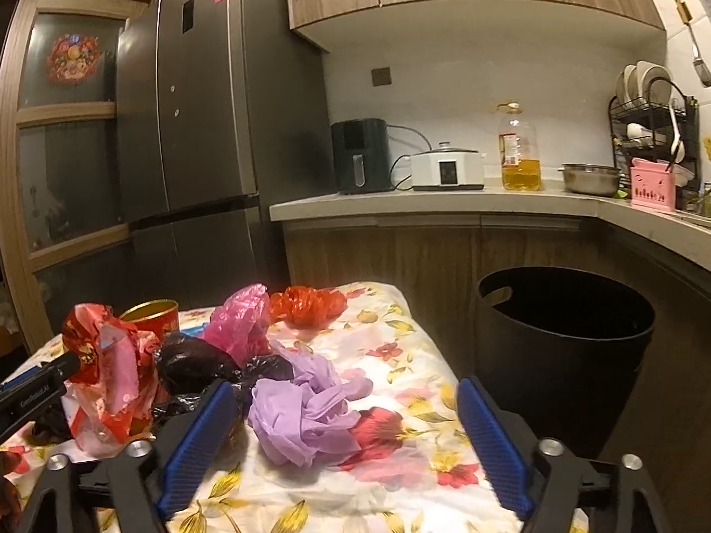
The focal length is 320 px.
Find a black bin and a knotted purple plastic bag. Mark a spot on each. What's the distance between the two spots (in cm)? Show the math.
Black bin: at (563, 338), depth ~ 21.5 cm
Knotted purple plastic bag: at (300, 420), depth ~ 21.0 cm
Difference in the image plane ~ 21.5 cm
Depth difference = 21.5 - 21.0 = 0.5 cm
Total distance = sqrt(difference in the image plane**2 + depth difference**2) = sqrt(21.5**2 + 0.5**2) = 21.5 cm
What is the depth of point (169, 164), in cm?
93.1
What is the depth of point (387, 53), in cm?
113.7
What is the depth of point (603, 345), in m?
0.197
